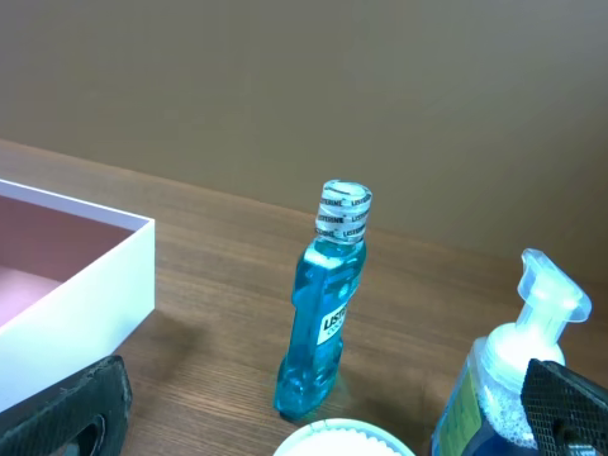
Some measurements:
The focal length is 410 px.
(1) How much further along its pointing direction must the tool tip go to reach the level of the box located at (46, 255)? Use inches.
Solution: The box located at (46, 255) is 9.9 in ahead.
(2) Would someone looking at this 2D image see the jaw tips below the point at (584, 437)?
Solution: No.
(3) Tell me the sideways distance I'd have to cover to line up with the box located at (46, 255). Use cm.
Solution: 26.5 cm to the left, roughly.
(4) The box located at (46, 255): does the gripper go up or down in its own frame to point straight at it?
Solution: To aim directly at the box located at (46, 255), the end effector must shift, in its own frame, down.
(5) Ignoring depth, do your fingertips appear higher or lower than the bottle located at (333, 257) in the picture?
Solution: The fingertips are lower in the picture.
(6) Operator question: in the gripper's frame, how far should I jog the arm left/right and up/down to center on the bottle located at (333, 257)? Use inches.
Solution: It's 0.1 in to the left and 2.0 in down.
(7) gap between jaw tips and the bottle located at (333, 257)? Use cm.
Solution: That's about 15.7 cm.
